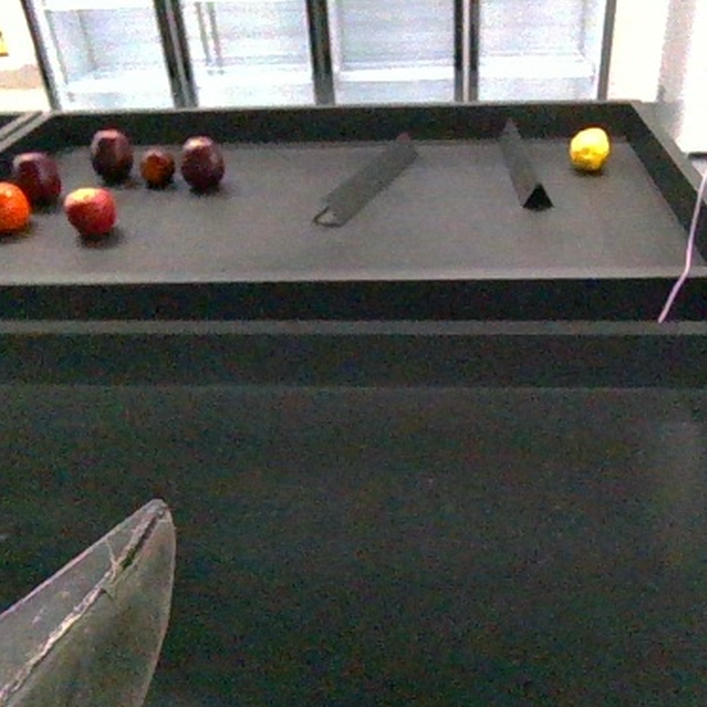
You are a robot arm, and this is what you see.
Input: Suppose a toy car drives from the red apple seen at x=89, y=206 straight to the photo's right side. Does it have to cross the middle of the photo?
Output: Yes.
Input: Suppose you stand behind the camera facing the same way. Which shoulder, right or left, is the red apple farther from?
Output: Right.
